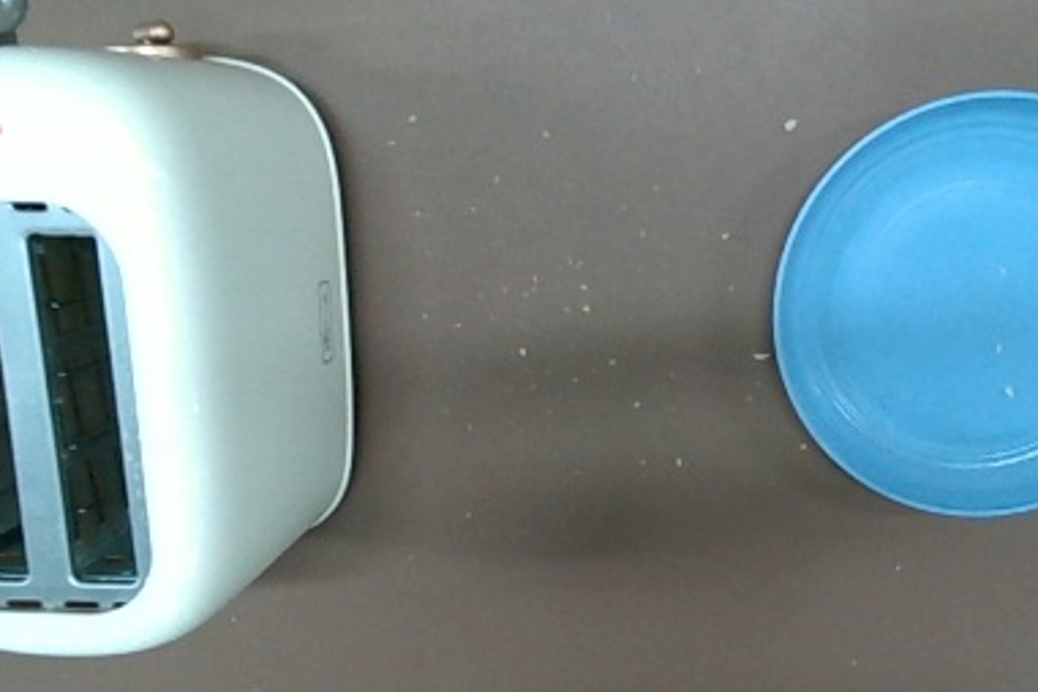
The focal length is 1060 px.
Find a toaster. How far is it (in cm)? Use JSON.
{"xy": [85, 241], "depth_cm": 39.1}
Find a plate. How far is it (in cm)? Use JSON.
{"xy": [993, 301], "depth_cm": 50.4}
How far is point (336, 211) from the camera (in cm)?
49.4
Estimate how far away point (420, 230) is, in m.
0.513
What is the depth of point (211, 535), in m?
0.387
